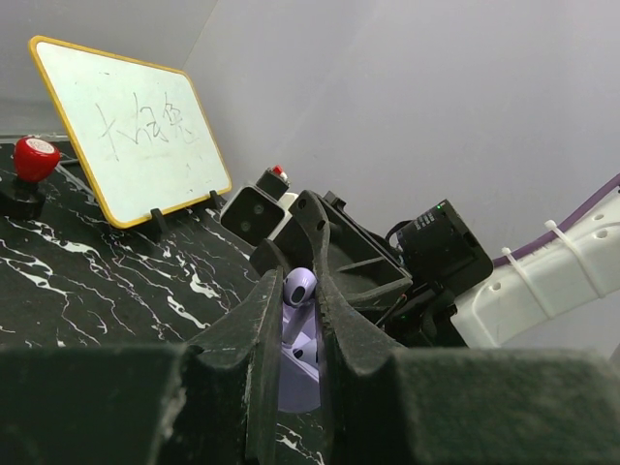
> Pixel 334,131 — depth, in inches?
Roughly 25.5 inches from the viewpoint.
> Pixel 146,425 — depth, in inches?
Roughly 1.2 inches from the viewpoint.
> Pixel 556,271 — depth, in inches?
Roughly 11.7 inches from the viewpoint.
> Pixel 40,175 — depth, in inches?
Roughly 14.3 inches from the viewpoint.
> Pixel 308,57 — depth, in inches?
Roughly 24.9 inches from the viewpoint.
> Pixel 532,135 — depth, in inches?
Roughly 22.1 inches from the viewpoint.
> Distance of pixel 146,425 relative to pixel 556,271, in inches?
Roughly 13.5 inches in a straight line.
